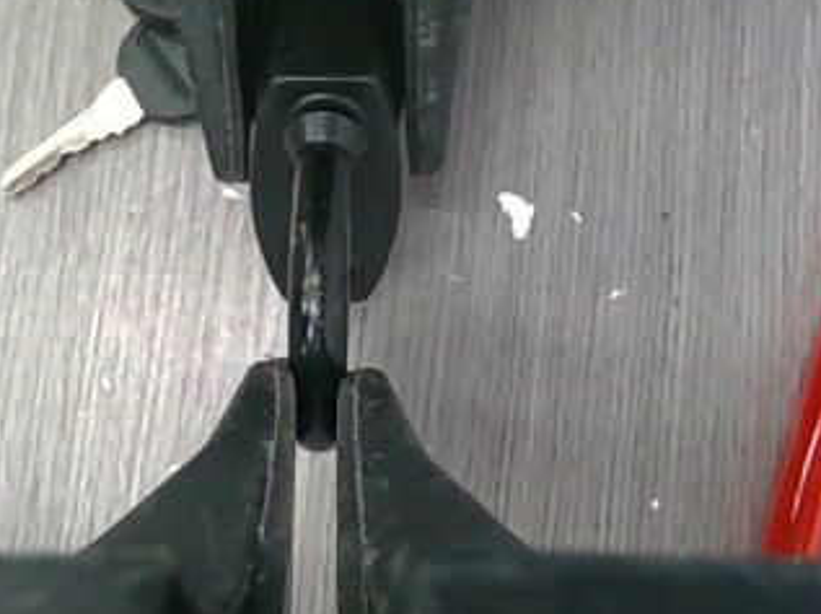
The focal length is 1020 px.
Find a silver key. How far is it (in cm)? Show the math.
Location: (115, 112)
Edge pixels: (3, 173), (135, 97)
Span in the image = √((135 - 3)² + (173 - 97)²) = 152 px
Real span ≈ 3.4 cm
Distance from the camera = focal length · real span / span in the image = 1020 · 3.4 / 152 = 22.8 cm
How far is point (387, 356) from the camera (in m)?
0.219
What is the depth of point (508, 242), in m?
0.221
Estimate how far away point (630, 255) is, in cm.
21.9
